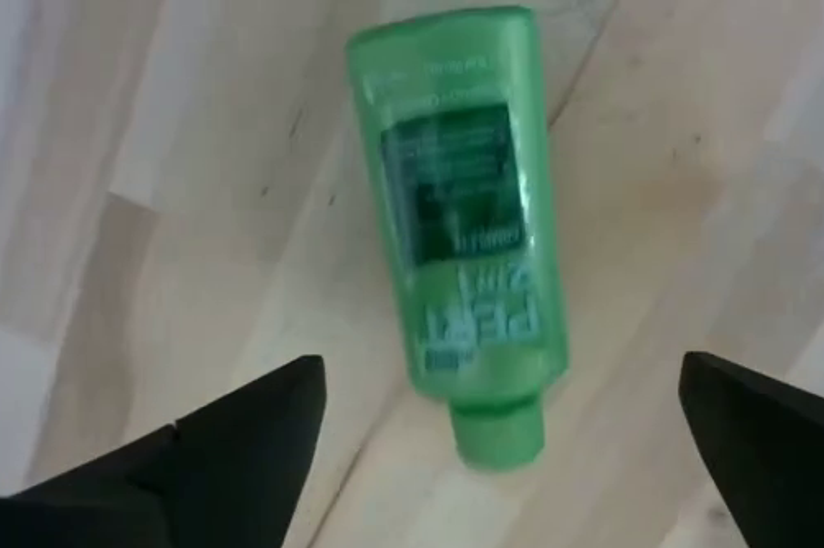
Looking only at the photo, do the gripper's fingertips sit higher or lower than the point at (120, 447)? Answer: Higher.
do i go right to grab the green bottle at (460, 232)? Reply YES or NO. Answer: NO.
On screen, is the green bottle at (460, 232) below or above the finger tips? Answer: Above.
